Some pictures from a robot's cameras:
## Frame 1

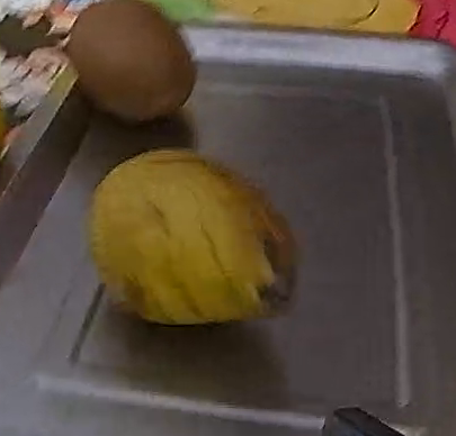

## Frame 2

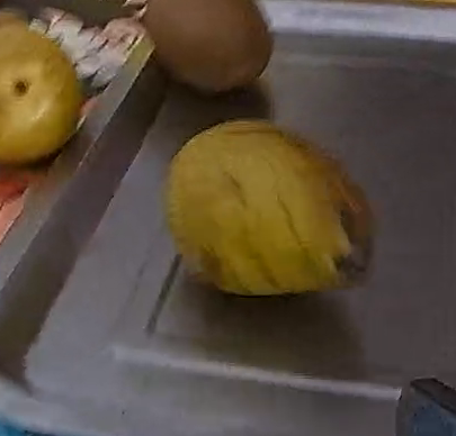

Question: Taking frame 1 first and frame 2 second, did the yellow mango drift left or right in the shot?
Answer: right

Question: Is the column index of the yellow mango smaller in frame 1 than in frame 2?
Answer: yes

